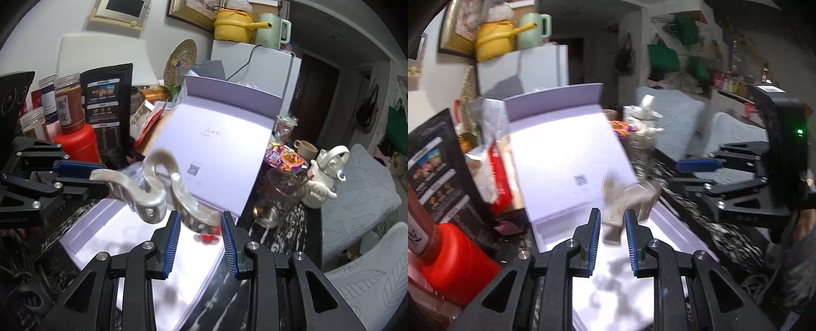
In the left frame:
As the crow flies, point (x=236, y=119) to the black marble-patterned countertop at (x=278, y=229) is 0.26 m.
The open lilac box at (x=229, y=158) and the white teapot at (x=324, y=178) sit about 0.26 m from each other.
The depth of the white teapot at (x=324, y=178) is 0.30 m.
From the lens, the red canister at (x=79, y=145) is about 0.23 m away.
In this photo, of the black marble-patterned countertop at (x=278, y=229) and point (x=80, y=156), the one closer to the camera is point (x=80, y=156).
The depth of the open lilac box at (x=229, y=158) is 0.29 m.
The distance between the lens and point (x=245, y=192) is 0.26 m.
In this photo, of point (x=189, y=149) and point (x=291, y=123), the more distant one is point (x=291, y=123).
